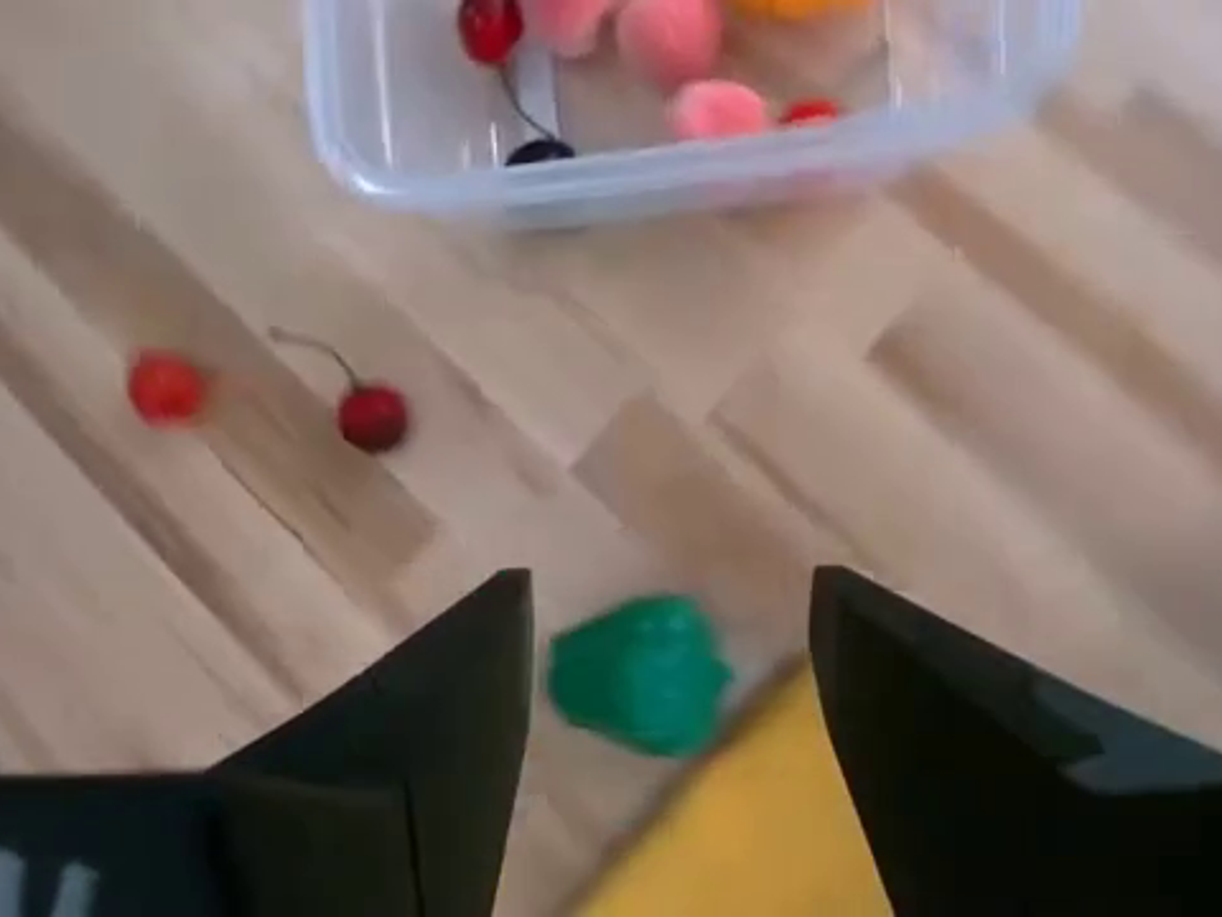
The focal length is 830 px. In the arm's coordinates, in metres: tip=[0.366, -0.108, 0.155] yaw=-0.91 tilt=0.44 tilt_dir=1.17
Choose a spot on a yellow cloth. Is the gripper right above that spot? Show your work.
Yellow cloth: at (754, 852)
Spot straight below the gripper: (751, 531)
Gap right in the image ≈ 0.001 m
Gap up in the image ≈ -0.098 m
Image right, in the arm's axes = (cos(yaw), sin(yaw)) = (cos(-0.91), sin(-0.91)) = (0.614, -0.790)
Image up, in the arm's axes = (-sin(yaw), cos(yaw)) = (0.790, 0.614)
Move = gap right × image right + gap up × image up = 0.001 × (0.614, -0.790) + (-0.098) × (0.790, 0.614) = (-0.077, -0.061) m
New position = tip + move = (0.366, -0.108) + (-0.077, -0.061) = (0.289, -0.169) m
Length of the move = √((-0.077)² + (-0.061)²) = 0.098 m
Lined up (within 0.02 m)? 0.098 ≥ 0.02, so no
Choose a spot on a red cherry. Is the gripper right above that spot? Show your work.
Red cherry: at (166, 380)
Spot straight below the gripper: (751, 531)
Gap right in the image ≈ -0.200 m
Gap up in the image ≈ 0.050 m
Image right, in the arm's axes = (cos(yaw), sin(yaw)) = (cos(-0.91), sin(-0.91)) = (0.614, -0.790)
Image up, in the arm's axes = (-sin(yaw), cos(yaw)) = (0.790, 0.614)
Move = gap right × image right + gap up × image up = -0.200 × (0.614, -0.790) + 0.050 × (0.790, 0.614) = (-0.083, 0.189) m
New position = tip + move = (0.366, -0.108) + (-0.083, 0.189) = (0.283, 0.081) m
Length of the move = √((-0.083)² + 0.189²) = 0.206 m
Lined up (within 0.02 m)? 0.206 ≥ 0.02, so no
